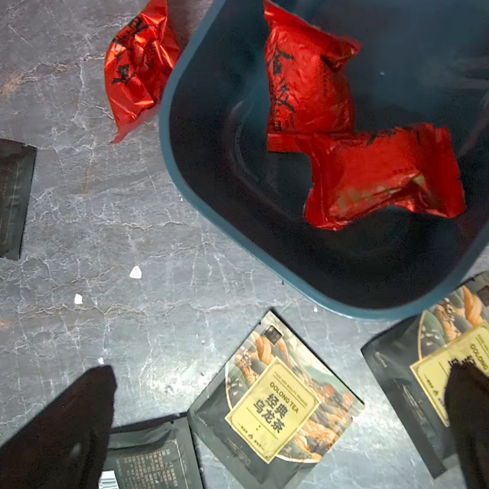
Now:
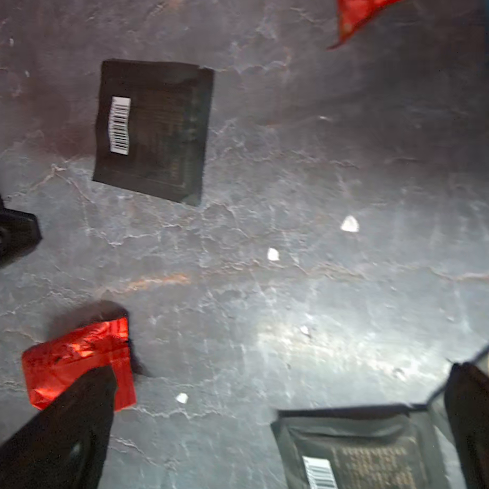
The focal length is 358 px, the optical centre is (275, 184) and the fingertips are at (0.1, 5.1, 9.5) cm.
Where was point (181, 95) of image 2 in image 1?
[6, 167]
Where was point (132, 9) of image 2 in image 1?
out of view
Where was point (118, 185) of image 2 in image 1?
out of view
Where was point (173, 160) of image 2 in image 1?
out of view
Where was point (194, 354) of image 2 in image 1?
[8, 392]
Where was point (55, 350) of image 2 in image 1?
out of view
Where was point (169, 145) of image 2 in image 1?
out of view
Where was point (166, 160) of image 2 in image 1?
out of view
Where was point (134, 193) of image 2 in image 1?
out of view
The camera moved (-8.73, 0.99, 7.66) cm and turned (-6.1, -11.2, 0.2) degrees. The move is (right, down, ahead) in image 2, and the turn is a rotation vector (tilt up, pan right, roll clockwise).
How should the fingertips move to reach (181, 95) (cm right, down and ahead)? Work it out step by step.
Same point in image 1: (6, 167)
Lens distortion: small
Without the rotation = (6, 167) rotated by (6.1, 11.2, -0.2) degrees = (100, 133)
Disparity in x = 100 - 181 = -81 px
Pixels from centre = 100 - 275 = -175 px
Depth = (focal length · move right - pixels from centre · move ahead) / disparity = (358 · (-8.73) - (-175) · 7.66) / (-81) = (-3125.34 - (-1340.5)) / (-81) = -1784.84 / (-81) = 22.0 cm
Right of the camera ≈ -5.8 cm
Down from the camera ≈ -5.2 cm
From the fingertips = (right, down, depth) - fingertips = (-5.8, -5.2, 22.0) - (0.1, 5.1, 9.5) = (-5.9, -10.3, 12.5) cm
Between the fingers? no
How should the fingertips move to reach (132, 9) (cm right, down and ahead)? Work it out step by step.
Same point in image 1: out of view, so can't triangulate
Estimated depth ≈ 23.8 cm
Right of the camera ≈ -9.5 cm
Down from the camera ≈ -10.9 cm
From the fingertips = (right, down, depth) - fingertips = (-9.5, -10.9, 23.8) - (0.1, 5.1, 9.5) = (-9.6, -16.0, 14.3) cm
Between the fingers? no
